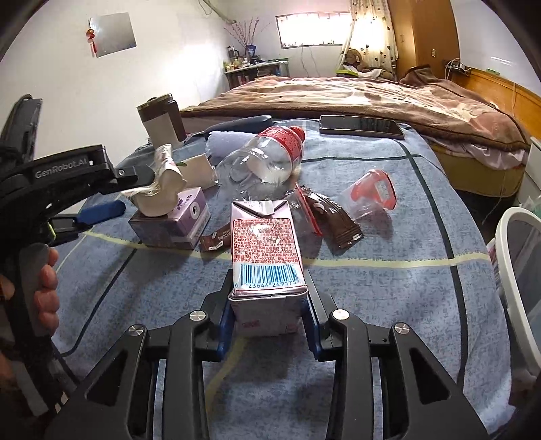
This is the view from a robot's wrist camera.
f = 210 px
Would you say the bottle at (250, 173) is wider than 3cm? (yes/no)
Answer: Yes.
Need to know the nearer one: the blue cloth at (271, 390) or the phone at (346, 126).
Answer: The blue cloth.
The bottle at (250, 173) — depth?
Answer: 18.2cm.
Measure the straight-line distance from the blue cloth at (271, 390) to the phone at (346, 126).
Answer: 38.8cm.
